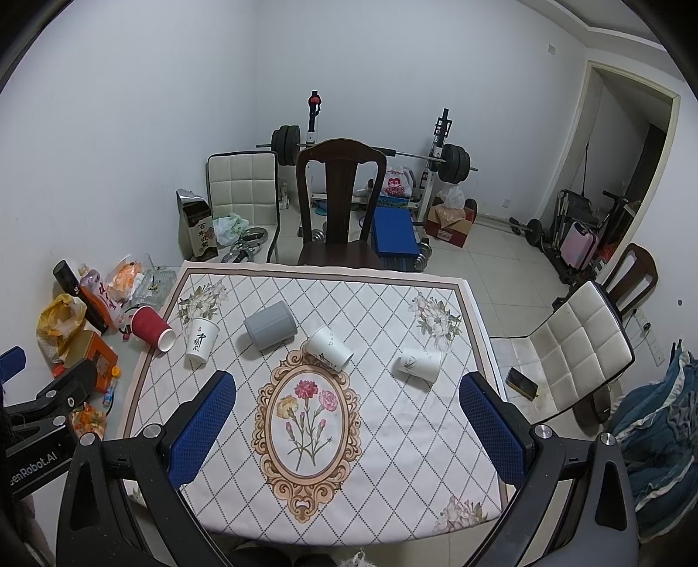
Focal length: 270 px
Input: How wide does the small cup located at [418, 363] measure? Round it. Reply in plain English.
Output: The breadth of the small cup located at [418, 363] is about 0.06 meters.
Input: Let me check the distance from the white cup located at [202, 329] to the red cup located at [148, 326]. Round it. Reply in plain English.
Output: A string stretched from the white cup located at [202, 329] to the red cup located at [148, 326] would measure 0.15 meters.
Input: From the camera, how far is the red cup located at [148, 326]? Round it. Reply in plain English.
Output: The image puts the red cup located at [148, 326] at a depth of 0.52 meters.
